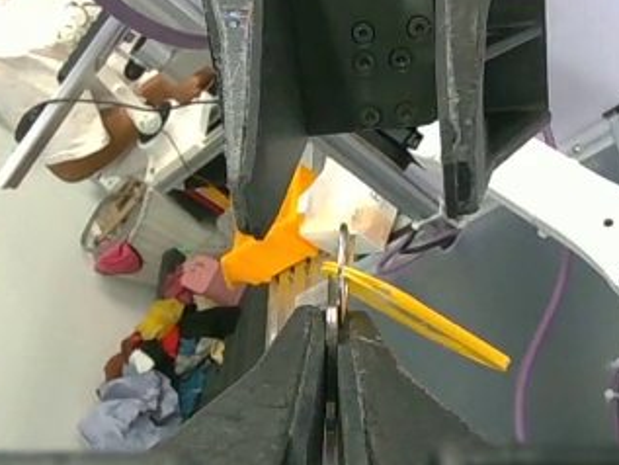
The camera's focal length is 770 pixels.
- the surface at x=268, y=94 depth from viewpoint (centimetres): 16
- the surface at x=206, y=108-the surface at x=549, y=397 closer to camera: surface at x=549, y=397
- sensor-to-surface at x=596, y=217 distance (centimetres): 51
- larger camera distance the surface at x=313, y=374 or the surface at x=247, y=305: surface at x=247, y=305
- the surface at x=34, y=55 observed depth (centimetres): 117
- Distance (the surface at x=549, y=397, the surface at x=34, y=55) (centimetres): 90
